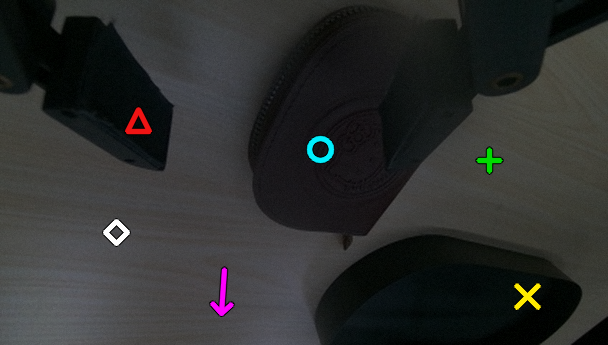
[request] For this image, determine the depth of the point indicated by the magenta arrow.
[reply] 8.9 inches.
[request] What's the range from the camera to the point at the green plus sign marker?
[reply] 8.3 inches.
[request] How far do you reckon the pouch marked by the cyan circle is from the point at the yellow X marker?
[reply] 13.9 inches.
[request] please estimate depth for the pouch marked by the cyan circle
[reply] 5.5 inches.
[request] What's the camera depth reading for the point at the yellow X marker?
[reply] 13.7 inches.
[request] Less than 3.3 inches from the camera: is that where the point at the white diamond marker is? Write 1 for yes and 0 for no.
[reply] 0
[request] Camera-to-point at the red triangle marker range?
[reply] 3.2 inches.
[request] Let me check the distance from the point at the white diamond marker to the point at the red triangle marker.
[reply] 4.4 inches.
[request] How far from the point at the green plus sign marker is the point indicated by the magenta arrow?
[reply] 8.6 inches.
